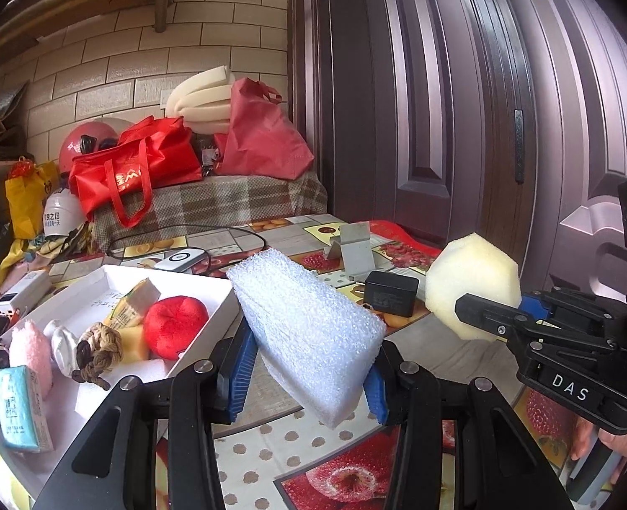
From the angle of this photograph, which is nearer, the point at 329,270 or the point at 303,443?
the point at 303,443

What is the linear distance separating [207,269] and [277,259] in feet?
1.173

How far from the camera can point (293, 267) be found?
0.272 feet

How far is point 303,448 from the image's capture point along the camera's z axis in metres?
0.141

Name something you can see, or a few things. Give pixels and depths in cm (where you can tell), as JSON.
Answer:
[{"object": "dark door", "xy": [454, 108], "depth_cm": 54.1}, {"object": "red plush ball", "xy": [174, 325], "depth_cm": 19.4}, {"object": "white foam block", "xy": [308, 331], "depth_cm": 6.8}, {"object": "black cable", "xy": [208, 260]}, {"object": "white box", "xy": [207, 285], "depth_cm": 28.5}]

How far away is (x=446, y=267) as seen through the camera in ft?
0.493

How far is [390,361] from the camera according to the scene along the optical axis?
83mm

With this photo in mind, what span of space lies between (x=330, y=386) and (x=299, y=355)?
0.014m

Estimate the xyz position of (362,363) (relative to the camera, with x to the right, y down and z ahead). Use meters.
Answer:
(0.014, 0.031, 0.070)

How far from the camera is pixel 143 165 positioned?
0.530 metres

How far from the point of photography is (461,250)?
0.143 metres

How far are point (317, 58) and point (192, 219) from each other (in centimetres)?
71.1

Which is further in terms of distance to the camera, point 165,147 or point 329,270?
point 165,147

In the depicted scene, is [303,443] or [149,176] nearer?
[303,443]

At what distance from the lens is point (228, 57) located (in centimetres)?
81.8

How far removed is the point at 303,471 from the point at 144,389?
0.124 meters

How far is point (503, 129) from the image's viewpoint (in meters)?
0.351

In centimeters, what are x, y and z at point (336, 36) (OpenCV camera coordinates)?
(8.6, -75.0, 65.0)
